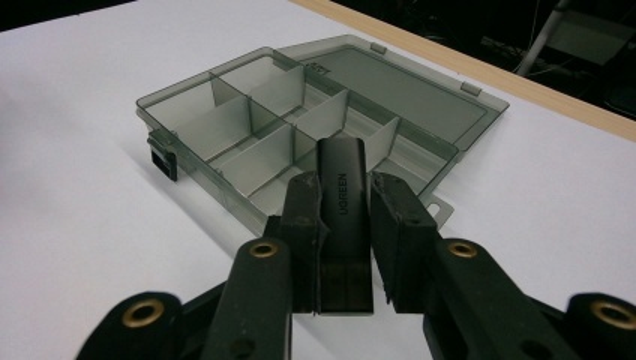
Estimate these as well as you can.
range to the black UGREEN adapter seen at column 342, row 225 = 87 mm
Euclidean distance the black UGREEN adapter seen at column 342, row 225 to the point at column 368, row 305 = 21 mm
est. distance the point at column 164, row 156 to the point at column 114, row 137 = 81 mm
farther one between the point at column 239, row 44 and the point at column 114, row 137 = The point at column 239, row 44
